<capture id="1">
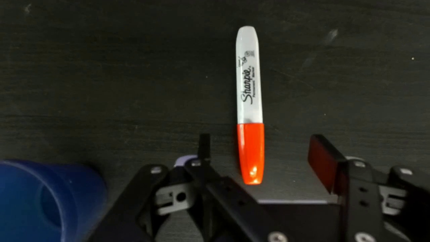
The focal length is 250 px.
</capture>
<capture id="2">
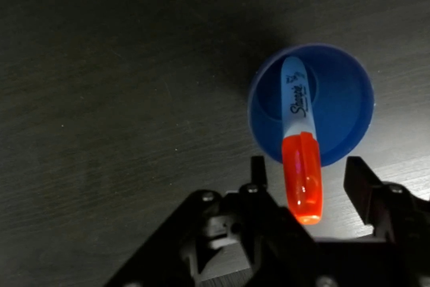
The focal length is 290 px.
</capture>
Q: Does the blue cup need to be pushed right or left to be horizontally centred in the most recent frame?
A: left
